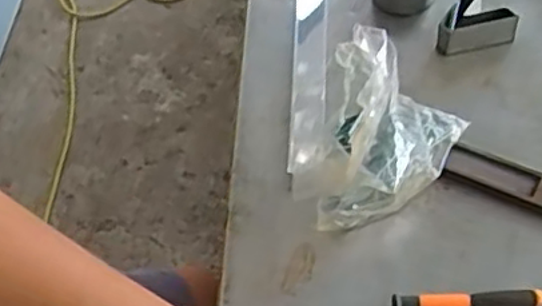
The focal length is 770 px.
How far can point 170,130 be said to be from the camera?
1.564 m

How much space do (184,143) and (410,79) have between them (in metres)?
0.986

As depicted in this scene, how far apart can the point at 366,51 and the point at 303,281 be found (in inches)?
6.32

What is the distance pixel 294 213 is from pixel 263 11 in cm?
21.2

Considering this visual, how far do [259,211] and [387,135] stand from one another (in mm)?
111

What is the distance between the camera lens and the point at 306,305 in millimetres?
503

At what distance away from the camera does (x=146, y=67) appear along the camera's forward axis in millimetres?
1687

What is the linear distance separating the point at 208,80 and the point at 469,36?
3.567 ft

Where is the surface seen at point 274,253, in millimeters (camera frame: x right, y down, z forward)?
(3, 69, 528)

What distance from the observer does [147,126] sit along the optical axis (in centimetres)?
157.9

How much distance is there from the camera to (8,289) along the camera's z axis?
31.8cm

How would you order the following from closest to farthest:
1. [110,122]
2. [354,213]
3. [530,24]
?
[354,213] → [530,24] → [110,122]

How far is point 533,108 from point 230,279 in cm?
26.2

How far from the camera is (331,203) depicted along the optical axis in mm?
538

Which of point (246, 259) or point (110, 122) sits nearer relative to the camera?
point (246, 259)

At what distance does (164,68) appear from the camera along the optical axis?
167.9 cm

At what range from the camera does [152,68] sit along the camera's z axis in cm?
168.3

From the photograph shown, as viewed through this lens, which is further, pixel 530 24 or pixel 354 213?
pixel 530 24

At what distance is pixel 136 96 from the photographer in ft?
5.316

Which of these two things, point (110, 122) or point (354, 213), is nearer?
point (354, 213)

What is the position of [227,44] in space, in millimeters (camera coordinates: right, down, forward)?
(-92, -231, 1689)

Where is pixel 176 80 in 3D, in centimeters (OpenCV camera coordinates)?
(-19.7, -15.0, 165.7)

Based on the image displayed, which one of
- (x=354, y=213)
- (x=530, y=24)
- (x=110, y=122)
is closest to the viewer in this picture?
(x=354, y=213)
